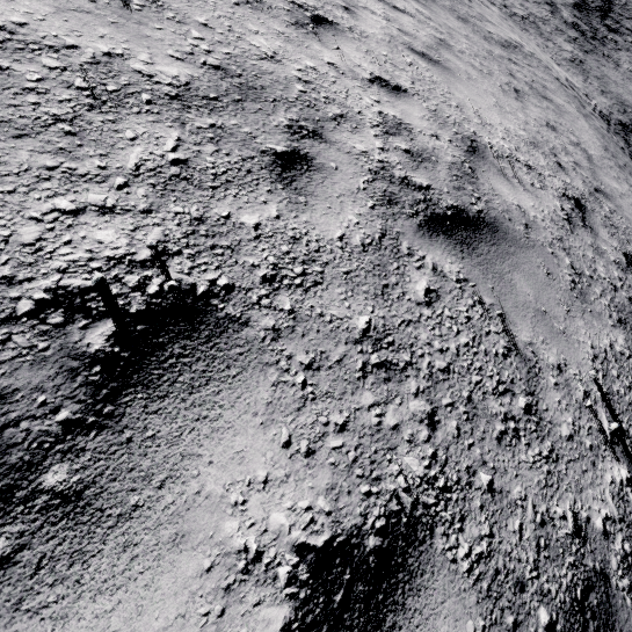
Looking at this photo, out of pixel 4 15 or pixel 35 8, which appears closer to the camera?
pixel 4 15

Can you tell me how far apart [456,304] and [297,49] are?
2566 millimetres

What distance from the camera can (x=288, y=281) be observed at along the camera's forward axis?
5.53ft

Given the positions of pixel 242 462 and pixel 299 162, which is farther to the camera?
pixel 299 162

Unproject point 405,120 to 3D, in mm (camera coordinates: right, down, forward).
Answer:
(842, -1846, 3412)

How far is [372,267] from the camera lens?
6.64 feet

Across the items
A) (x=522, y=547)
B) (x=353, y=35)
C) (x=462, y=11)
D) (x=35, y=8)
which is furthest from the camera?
(x=462, y=11)

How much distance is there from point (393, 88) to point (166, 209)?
3257 mm

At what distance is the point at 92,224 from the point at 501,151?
4786 millimetres

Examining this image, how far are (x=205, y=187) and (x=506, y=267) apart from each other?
2282 mm

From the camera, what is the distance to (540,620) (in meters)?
1.48

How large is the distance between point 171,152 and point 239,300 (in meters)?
0.84

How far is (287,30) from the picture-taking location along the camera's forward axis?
10.5 feet

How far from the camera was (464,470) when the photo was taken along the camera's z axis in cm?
165

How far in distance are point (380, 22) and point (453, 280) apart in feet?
16.6

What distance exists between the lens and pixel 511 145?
5.01 meters

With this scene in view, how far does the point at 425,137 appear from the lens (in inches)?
134

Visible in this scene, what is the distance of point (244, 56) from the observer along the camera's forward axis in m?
2.54

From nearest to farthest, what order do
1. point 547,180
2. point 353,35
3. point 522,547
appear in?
point 522,547
point 353,35
point 547,180

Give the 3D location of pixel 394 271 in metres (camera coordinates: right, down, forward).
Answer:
(0.45, -0.25, 2.10)

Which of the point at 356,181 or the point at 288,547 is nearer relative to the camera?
the point at 288,547

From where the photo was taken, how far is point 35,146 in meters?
1.43

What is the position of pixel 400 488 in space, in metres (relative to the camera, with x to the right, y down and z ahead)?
(0.33, 0.67, 1.45)
